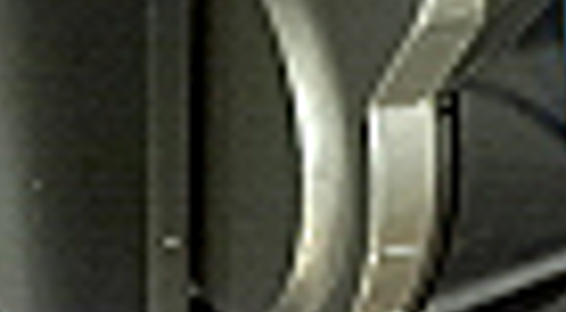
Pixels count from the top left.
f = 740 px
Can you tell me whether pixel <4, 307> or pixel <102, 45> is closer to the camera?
pixel <102, 45>
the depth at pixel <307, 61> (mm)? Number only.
147
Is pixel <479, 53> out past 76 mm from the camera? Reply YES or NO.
YES
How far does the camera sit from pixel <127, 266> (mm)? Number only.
200
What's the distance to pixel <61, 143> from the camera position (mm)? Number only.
198
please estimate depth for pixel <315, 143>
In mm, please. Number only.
148
